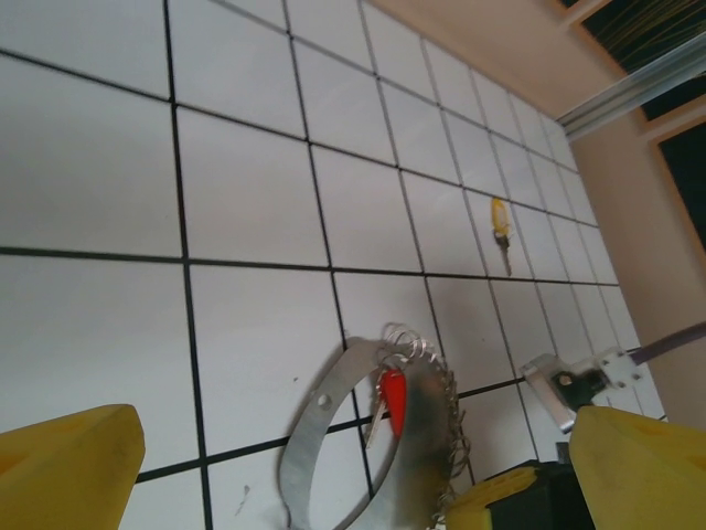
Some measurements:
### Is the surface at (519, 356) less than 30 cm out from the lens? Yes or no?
no

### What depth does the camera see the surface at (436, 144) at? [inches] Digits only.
17.7

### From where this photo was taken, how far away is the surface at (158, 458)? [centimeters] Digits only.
19.3

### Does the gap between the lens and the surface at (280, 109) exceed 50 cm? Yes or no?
no

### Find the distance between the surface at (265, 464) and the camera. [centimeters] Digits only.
22.3

